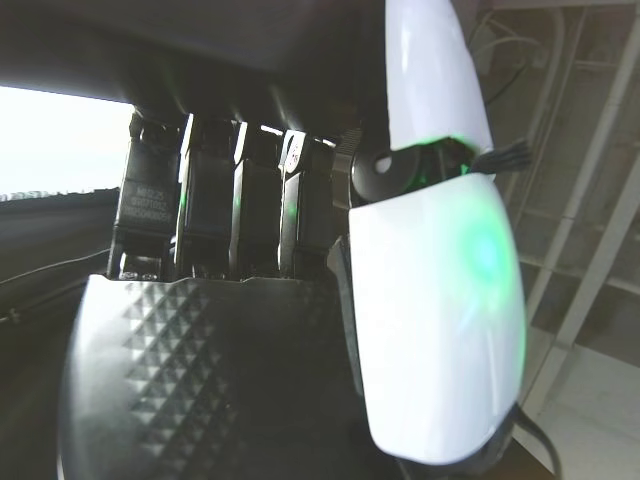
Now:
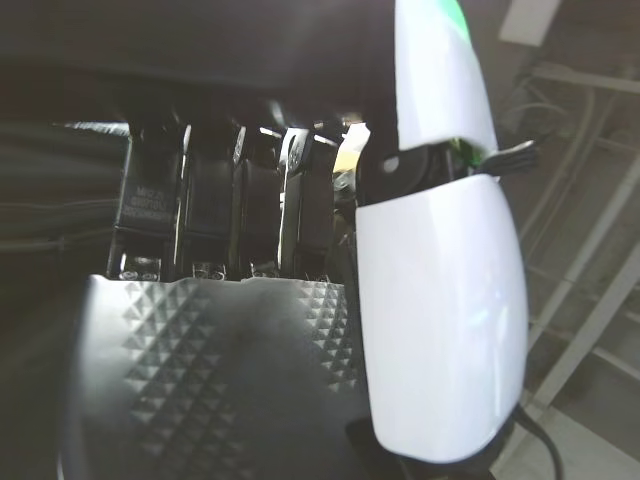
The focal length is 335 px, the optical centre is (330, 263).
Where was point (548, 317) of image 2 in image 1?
[555, 258]
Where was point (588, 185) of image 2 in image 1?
[573, 113]
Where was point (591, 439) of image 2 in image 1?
[621, 368]
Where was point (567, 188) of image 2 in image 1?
[552, 121]
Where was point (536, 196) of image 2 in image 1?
[522, 136]
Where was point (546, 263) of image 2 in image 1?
[545, 202]
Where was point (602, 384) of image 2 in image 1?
[623, 312]
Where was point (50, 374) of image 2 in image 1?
[22, 455]
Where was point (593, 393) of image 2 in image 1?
[615, 323]
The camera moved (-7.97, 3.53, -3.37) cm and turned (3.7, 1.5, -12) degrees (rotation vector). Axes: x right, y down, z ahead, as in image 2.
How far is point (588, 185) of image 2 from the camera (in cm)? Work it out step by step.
Same point in image 1: (573, 113)
Lens distortion: too large to triangulate
Depth by eye ≈ 194.1 cm
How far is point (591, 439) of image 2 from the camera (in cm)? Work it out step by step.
Same point in image 1: (621, 368)
Lens distortion: too large to triangulate
Depth by eye ≈ 228.4 cm
